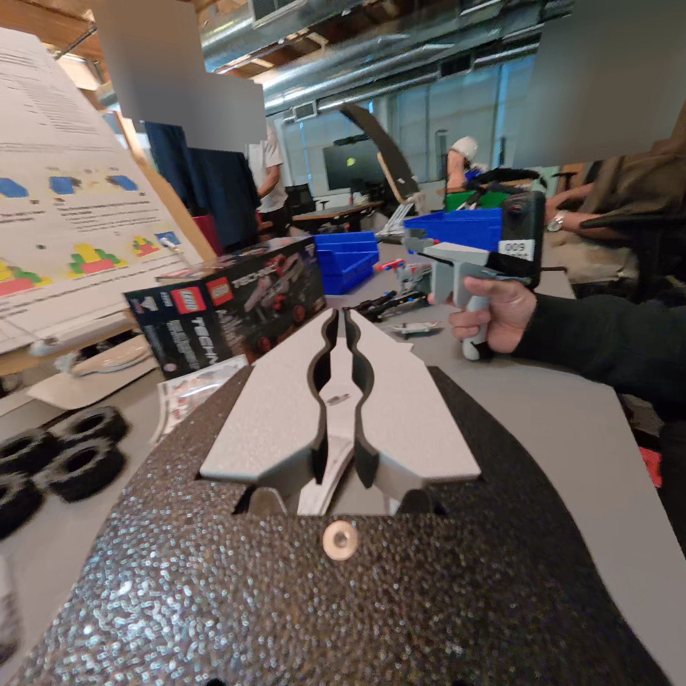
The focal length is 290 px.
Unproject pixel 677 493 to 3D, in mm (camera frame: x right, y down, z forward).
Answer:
(248, 112, 213)

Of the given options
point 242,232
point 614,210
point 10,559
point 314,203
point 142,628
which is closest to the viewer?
point 142,628

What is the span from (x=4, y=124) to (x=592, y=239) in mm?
1415

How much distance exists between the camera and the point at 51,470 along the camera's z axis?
255 millimetres

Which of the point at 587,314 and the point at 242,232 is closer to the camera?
the point at 587,314

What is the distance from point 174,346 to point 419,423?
370 mm

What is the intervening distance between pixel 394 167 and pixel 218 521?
1402mm

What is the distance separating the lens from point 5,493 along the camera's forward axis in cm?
25.2

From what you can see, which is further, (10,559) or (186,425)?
(10,559)

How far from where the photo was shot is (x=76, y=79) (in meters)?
4.263

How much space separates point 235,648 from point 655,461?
0.361 m

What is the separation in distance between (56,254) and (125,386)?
18.6cm

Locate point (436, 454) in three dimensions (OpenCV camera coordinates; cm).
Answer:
(2.2, 2.7, 6.9)

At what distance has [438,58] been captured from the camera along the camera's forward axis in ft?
15.880

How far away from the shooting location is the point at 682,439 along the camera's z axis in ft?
0.834

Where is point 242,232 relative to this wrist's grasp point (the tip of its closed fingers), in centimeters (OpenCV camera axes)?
(-49.1, -52.4, 125.3)

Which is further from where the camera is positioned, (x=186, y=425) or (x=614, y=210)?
(x=614, y=210)

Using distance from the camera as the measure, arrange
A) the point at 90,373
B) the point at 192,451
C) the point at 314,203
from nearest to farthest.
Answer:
1. the point at 192,451
2. the point at 90,373
3. the point at 314,203

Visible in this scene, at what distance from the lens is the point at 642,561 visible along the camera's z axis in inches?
6.48

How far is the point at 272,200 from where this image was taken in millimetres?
2354

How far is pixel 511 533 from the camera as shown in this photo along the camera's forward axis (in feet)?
0.179

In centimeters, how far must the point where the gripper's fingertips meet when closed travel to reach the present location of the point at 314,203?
508.9

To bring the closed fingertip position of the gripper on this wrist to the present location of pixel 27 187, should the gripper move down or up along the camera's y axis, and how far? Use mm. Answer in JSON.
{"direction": "up", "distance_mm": 176}

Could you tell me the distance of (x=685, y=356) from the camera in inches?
10.75

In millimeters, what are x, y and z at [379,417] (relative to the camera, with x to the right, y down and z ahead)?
(10, 20, 78)

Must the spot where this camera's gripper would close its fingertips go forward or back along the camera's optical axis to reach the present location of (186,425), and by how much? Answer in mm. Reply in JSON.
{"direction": "back", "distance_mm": 77}

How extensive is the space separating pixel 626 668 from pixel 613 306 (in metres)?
0.370
